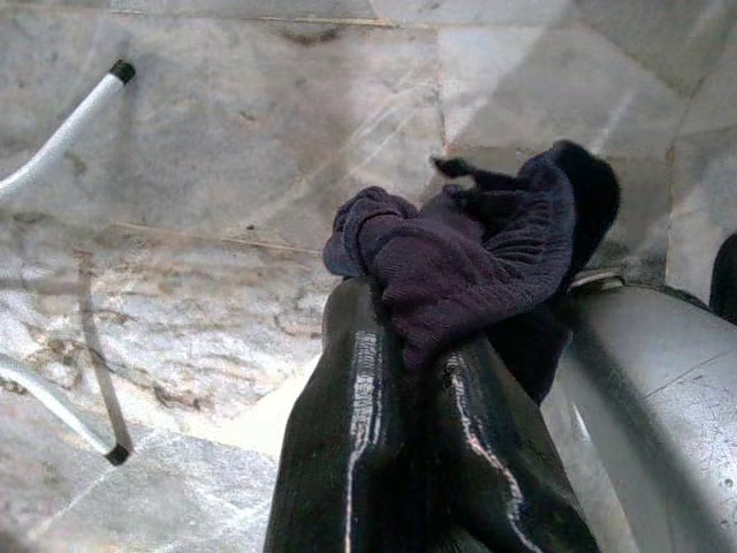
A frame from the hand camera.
Q: What's the distance to the spot at (73, 96) from the camera position? I need it in centimeters.
A: 70.9 cm
Q: Could you estimate how far the spot at (74, 409) is from the camera? I need it in centimeters.
A: 69.0 cm
Q: i need the depth for the spot at (173, 264)
I need it in centimeters.
A: 70.1 cm
Q: Compute the depth of the spot at (31, 504) in camera coordinates. I need it in centimeters.
A: 79.7 cm
